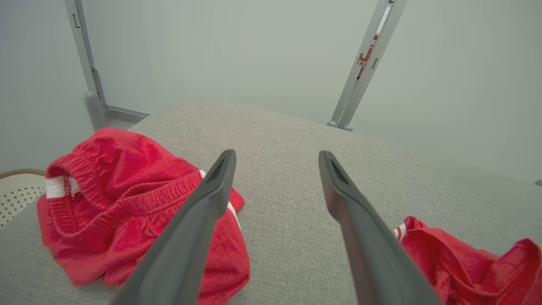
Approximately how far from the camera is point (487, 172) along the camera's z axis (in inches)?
18.75

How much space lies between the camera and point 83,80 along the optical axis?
0.596 m

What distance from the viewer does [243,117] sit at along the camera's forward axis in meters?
0.444

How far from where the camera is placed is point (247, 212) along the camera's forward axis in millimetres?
253

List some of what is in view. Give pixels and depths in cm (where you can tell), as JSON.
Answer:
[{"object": "cream perforated basket", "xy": [16, 191]}, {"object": "red shorts", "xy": [106, 203], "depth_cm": 18.1}]

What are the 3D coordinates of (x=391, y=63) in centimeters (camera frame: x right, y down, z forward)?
(40.6, -27.8, 68.7)

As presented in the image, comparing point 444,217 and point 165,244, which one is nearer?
point 165,244

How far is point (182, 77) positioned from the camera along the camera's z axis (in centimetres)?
80.4

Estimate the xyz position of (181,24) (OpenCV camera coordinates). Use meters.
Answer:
(-0.305, -0.420, 0.702)

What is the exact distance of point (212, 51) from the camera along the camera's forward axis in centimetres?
74.2

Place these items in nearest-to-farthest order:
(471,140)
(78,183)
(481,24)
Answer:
(78,183), (481,24), (471,140)

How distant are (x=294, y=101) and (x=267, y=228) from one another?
0.634 m

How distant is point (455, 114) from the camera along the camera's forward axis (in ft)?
2.437

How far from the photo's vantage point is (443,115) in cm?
75.3

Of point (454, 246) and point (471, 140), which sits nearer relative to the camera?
point (454, 246)

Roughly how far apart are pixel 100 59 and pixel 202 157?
0.830 m

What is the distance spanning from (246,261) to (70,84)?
2.395 feet

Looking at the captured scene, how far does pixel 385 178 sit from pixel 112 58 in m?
1.010
